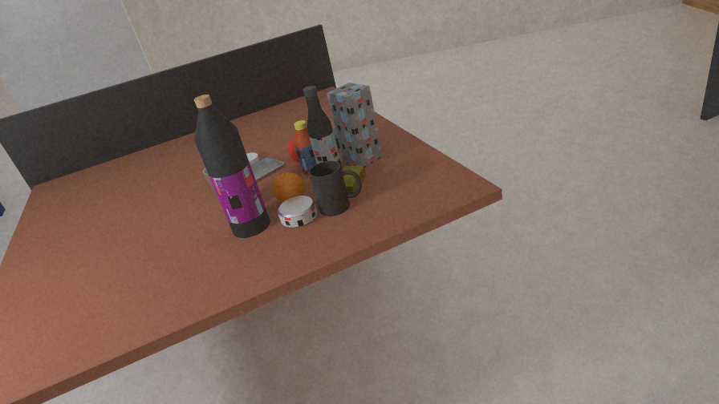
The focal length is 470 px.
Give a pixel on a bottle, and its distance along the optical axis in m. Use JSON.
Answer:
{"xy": [320, 129], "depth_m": 1.130}

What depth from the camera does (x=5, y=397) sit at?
78.1cm

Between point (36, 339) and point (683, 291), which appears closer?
point (36, 339)

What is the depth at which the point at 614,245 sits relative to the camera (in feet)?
5.862

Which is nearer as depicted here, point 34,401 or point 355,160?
point 34,401

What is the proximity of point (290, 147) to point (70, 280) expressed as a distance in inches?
23.58

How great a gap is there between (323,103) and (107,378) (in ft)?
4.164

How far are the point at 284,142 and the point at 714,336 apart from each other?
55.06 inches

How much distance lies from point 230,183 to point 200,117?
0.475 ft

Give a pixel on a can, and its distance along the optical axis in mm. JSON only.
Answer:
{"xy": [298, 212], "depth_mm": 1028}

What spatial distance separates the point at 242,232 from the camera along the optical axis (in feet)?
3.411

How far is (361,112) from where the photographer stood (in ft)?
3.796

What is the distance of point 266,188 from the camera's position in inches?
48.27

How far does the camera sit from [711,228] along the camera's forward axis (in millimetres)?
1761

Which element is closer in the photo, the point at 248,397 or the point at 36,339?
the point at 36,339

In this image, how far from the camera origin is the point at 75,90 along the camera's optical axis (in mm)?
2417

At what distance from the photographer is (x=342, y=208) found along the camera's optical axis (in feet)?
3.442

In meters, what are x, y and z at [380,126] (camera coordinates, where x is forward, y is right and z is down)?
(1.422, 0.064, -0.227)

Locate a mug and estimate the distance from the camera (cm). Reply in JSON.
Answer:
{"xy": [332, 187], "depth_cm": 101.6}

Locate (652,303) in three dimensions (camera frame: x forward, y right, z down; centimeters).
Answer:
(153.0, 94.6, 32.7)
